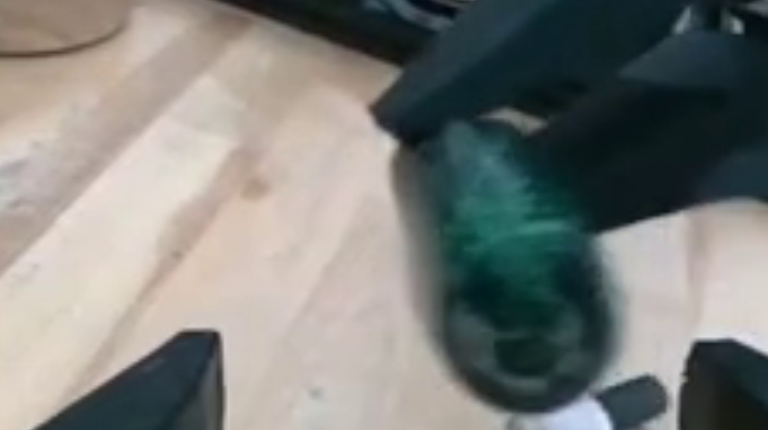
Which has less clearance from the photo's bottom edge, the green glitter bottle at (515, 296) or the dark cap at (637, 401)? Answer: the dark cap
If the green glitter bottle at (515, 296) should be pushed away from the dark cap at (637, 401), do the fingers go on its right or left side in the camera image? Answer: right
Is this statement false or true: the green glitter bottle at (515, 296) is not to the right of the dark cap at (637, 401)? Answer: true
Does the dark cap at (637, 401) miss out on being the less distant of it and the green glitter bottle at (515, 296) from the lens? Answer: yes
